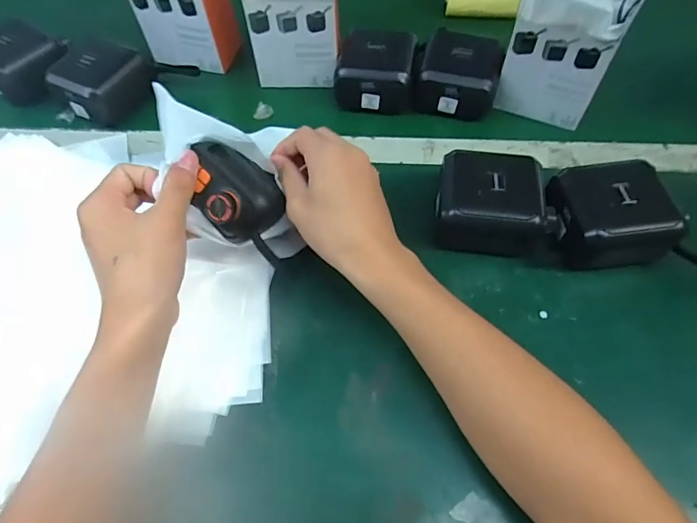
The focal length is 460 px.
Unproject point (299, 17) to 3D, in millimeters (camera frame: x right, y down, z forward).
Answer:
(-52, -261, 491)

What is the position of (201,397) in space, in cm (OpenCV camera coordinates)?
(-11.8, 10.9, 36.8)

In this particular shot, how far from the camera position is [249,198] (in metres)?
0.372

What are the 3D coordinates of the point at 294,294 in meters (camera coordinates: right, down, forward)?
(-0.049, 0.030, 0.417)

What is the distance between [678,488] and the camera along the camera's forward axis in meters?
0.329

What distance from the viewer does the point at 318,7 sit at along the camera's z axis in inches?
18.99

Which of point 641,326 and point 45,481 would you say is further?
point 641,326

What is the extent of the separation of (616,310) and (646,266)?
50mm

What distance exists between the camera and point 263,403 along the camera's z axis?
37.1 cm

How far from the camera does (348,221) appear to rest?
1.142 ft

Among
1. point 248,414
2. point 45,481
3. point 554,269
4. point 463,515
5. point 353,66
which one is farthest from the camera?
point 353,66

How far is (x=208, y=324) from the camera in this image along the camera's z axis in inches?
15.81

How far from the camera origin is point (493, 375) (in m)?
0.308

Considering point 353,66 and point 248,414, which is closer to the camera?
point 248,414

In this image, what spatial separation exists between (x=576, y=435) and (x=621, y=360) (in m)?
0.133

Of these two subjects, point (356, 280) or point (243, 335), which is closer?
point (356, 280)

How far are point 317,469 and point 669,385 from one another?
0.283 meters

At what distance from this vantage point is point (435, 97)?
0.519 m

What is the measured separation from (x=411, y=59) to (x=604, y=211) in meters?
0.267

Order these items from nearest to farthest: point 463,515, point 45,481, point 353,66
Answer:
point 45,481
point 463,515
point 353,66

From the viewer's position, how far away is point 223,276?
1.400 feet

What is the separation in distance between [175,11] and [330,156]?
0.324 meters

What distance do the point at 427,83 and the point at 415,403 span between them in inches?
13.57
